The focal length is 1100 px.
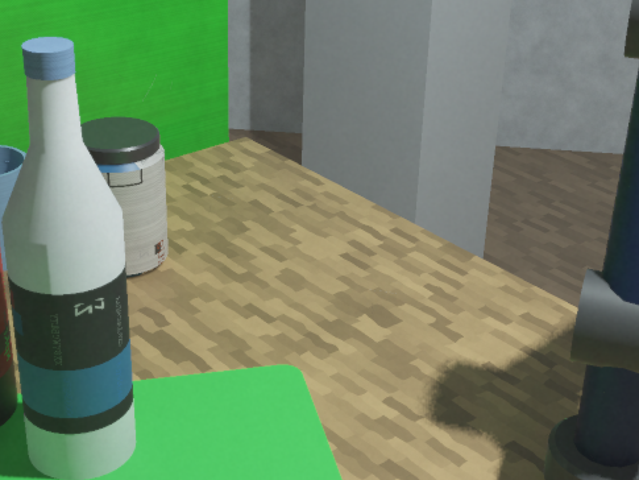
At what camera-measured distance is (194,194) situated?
1.175m

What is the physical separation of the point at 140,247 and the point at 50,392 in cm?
28.3

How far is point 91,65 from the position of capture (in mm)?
1197

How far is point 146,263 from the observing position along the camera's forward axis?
1.014m

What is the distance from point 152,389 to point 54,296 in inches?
7.40

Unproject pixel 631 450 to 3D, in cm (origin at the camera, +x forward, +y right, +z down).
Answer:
(74.0, 21.0, 14.2)

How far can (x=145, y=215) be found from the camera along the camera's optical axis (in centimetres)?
99.2

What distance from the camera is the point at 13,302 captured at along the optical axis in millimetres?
721

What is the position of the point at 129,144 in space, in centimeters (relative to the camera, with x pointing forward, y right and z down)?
(96.5, -16.6, -8.3)

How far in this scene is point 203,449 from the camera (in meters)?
0.803

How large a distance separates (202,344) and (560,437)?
0.311m

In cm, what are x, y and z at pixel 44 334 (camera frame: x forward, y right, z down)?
(71.4, -17.7, 6.1)

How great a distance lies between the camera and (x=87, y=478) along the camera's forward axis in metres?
0.771

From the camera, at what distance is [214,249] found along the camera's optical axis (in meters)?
1.069

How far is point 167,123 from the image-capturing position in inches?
51.00
